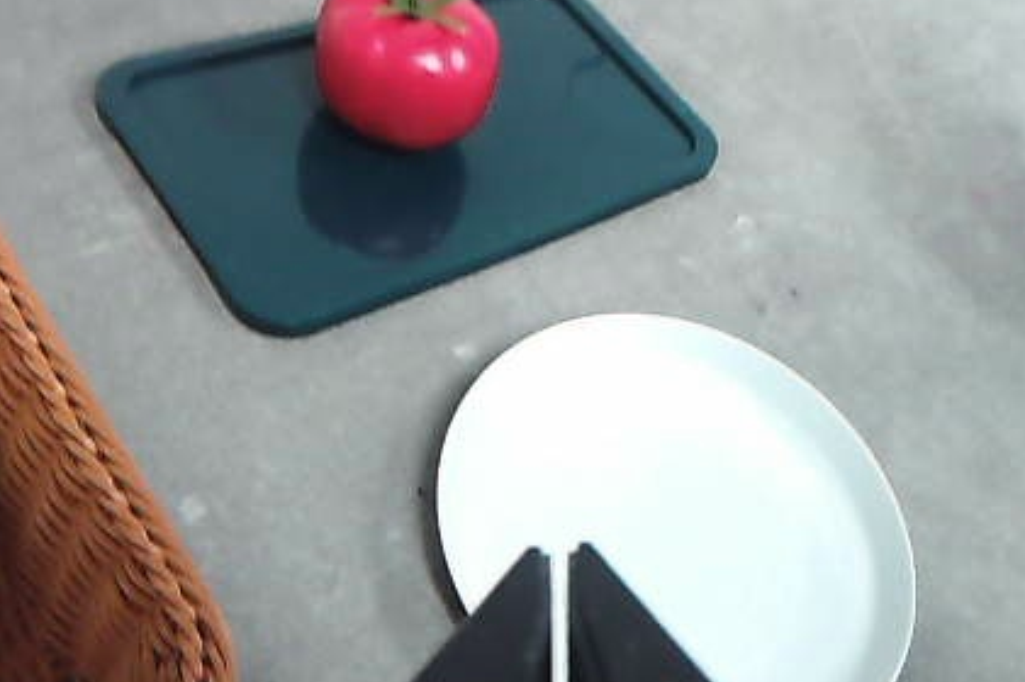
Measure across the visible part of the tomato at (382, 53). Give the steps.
True size ≈ 8.4 cm
Edge pixels: (315, 53), (500, 53)
Size in the image = 500 − 315 = 185 px
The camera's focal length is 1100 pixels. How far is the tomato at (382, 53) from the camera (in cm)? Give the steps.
Depth = focal length × true size / size in the image = 1100 × 8.4 / 185 = 49.9 cm
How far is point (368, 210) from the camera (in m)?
0.496
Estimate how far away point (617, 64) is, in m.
0.615
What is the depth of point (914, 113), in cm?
66.5
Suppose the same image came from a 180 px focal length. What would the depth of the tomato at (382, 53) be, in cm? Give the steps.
Depth = focal length × true size / size in the image = 180 × 8.4 / 185 = 8.2 cm
